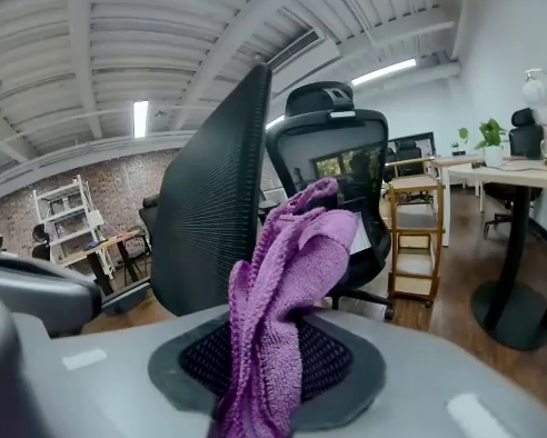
The range from the camera to point (241, 187) is 139 mm.
Relative to the camera, point (302, 181) sits at a depth of 589 mm.
From the lens, point (374, 129) is about 557 mm away.
